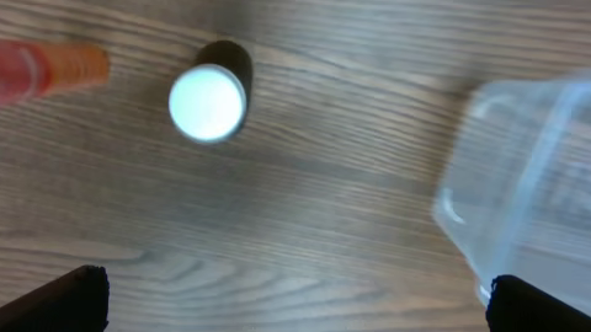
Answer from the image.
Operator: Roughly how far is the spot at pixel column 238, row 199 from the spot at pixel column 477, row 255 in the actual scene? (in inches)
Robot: 7.4 inches.
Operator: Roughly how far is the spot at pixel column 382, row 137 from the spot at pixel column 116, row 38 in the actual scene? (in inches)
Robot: 7.4 inches.
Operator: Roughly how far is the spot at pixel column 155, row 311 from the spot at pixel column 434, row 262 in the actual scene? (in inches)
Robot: 8.5 inches.
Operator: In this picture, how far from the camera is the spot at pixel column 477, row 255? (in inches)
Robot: 12.2 inches.
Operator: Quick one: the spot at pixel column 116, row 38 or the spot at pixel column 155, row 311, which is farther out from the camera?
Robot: The spot at pixel column 155, row 311.
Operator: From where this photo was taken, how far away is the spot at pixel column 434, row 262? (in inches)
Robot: 12.2 inches.
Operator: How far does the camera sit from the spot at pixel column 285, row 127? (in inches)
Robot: 10.8 inches.
